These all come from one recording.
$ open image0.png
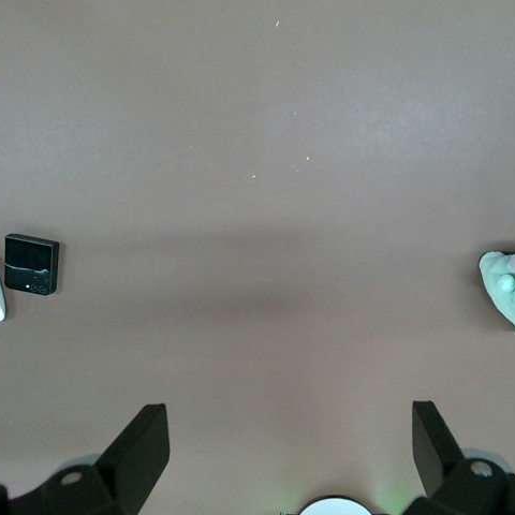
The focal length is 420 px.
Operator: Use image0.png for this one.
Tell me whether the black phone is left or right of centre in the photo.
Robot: left
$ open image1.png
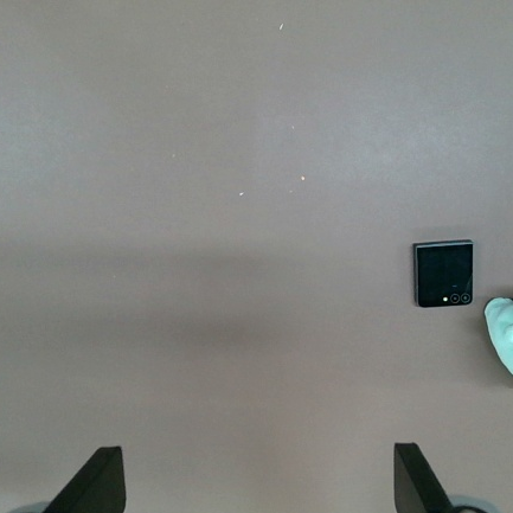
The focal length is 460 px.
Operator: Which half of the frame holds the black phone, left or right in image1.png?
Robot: right
